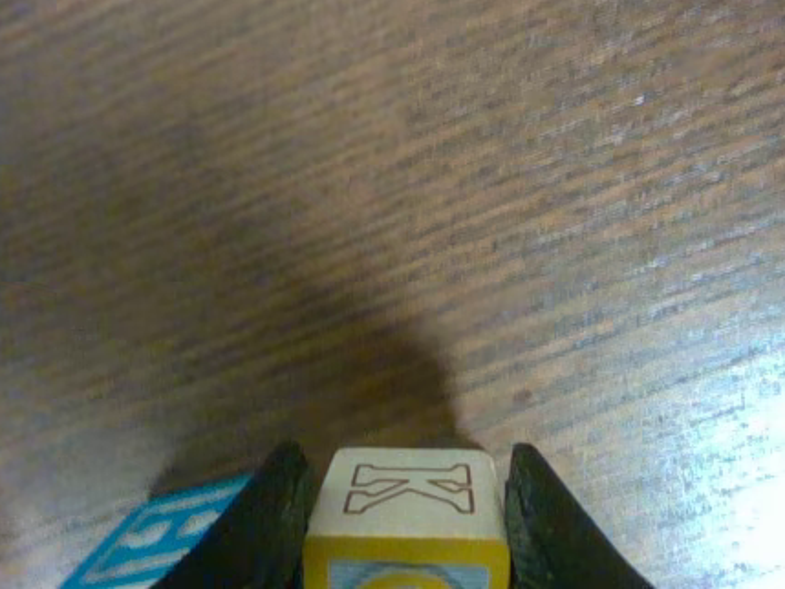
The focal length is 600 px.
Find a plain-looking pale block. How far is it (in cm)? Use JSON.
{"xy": [405, 533], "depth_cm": 7.9}
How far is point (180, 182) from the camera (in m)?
0.112
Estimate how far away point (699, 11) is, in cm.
10.4
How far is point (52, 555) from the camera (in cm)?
12.1
